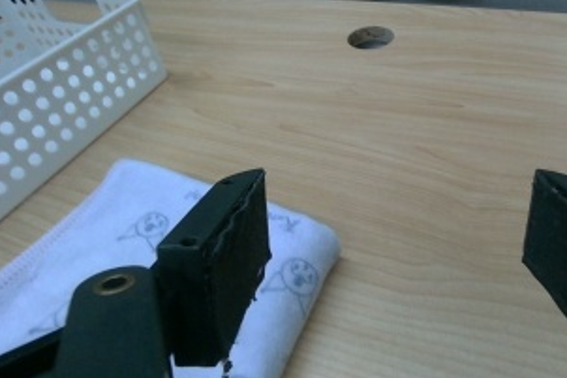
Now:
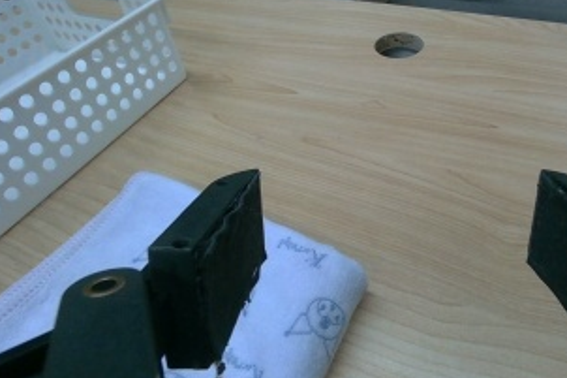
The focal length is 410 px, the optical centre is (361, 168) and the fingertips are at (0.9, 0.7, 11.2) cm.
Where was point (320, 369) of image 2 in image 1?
[295, 323]
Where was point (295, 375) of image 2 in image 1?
[271, 327]
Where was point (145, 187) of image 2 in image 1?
[127, 172]
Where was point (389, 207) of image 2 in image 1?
[361, 182]
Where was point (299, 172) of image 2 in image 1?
[276, 155]
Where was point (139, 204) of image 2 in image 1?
[122, 188]
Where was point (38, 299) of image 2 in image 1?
[27, 277]
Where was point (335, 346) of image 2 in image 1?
[309, 304]
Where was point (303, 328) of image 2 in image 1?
[278, 285]
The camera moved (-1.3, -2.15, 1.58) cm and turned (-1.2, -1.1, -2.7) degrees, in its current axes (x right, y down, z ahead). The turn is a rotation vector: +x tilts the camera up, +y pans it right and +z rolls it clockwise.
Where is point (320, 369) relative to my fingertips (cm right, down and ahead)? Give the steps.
Match in image 1: (295, 323)
Lens distortion: small
Corrected for the turn = (295, 323) rotated by (1.2, 1.1, 2.7) degrees = (297, 310)
Disparity in y = 310 - 369 = -59 px
Pixels from centre = 310 - 168 = 142 px
Depth = (focal length * move down - pixels from centre * move ahead) / disparity = (410 * (-2.15) - 142 * 1.58) / (-59) = (-881.5 - 224.36) / (-59) = -1105.86 / (-59) = 18.7 cm
Right of the camera = (x - centre x) * depth / focal length = (320 - 361) * 18.7 / 410 = -1.9 cm
Down from the camera = (y - centre y) * depth / focal length = (369 - 168) * 18.7 / 410 = 9.2 cm
From the fingertips = (right, down, depth) - fingertips = (-1.9, 9.2, 18.7) - (0.9, 0.7, 11.2) = (-2.8, 8.5, 7.5) cm
Would the fingertips close on that exact spot? no
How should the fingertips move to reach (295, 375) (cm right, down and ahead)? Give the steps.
Match in image 1: (271, 327)
Lens distortion: small
Corrected for the turn = (271, 327) rotated by (1.2, 1.1, 2.7) degrees = (273, 312)
Disparity in y = 312 - 375 = -63 px
Pixels from centre = 312 - 168 = 144 px
Depth = (focal length * move down - pixels from centre * move ahead) / disparity = (410 * (-2.15) - 144 * 1.58) / (-63) = (-881.5 - 227.52) / (-63) = -1109.02 / (-63) = 17.6 cm
Right of the camera = (x - centre x) * depth / focal length = (295 - 361) * 17.6 / 410 = -2.8 cm
Down from the camera = (y - centre y) * depth / focal length = (375 - 168) * 17.6 / 410 = 8.9 cm
From the fingertips = (right, down, depth) - fingertips = (-2.8, 8.9, 17.6) - (0.9, 0.7, 11.2) = (-3.7, 8.2, 6.4) cm
Would the fingertips close on that exact spot? no
